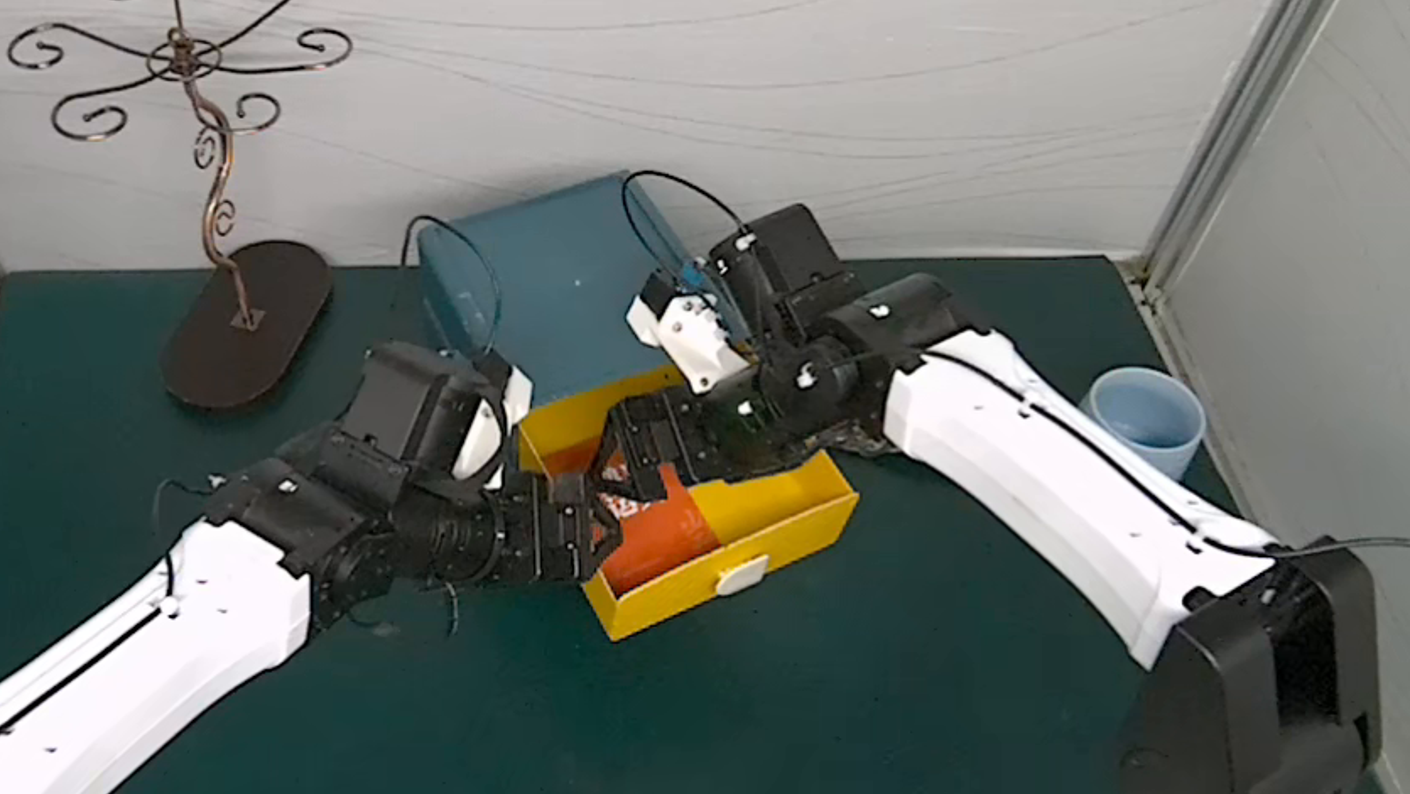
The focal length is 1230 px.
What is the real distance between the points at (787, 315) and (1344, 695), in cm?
31.2
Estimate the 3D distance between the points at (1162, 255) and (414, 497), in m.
0.920
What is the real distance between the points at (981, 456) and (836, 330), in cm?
9.9
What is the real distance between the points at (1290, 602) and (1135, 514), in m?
0.075
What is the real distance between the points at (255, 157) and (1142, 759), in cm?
91.2
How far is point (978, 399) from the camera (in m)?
0.594
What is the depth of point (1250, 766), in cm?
49.5
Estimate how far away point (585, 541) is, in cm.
72.7
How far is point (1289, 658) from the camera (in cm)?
54.4
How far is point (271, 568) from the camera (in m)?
0.557
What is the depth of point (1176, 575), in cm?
51.4
